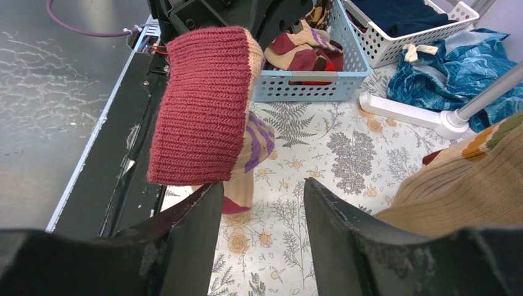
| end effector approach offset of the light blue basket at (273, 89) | 31 cm. |
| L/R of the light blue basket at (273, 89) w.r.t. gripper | Right. |
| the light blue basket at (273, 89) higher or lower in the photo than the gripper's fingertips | Higher. |
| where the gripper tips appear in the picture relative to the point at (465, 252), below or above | Above. |
